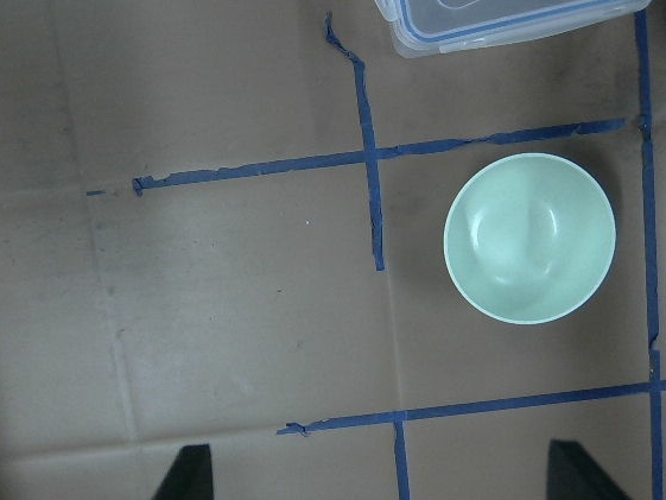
**Question:** How far is the pale mint-green bowl @ (530,239) from me, looking through this camera? Reply in plain English.
**Answer:** The range from the camera to the pale mint-green bowl @ (530,239) is 48.0 cm.

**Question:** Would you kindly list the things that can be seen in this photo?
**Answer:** There is a pale green bowl, a clear plastic container with a blue rim, strips of blue tape on a brown surface, and dark gripper tips at the bottom edge.

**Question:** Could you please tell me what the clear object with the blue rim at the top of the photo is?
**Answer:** It looks like a clear plastic container with a blue seal.

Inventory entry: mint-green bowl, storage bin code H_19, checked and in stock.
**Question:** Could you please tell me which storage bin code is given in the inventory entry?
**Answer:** H_19

**Question:** I'm wondering how far the pale mint-green bowl @ (530,239) is from point (591,165). Reply in plain English.
**Answer:** Straight-line distance, point (591,165) to the pale mint-green bowl @ (530,239): 8.3 cm.

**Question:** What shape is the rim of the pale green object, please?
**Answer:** Its rim is round.

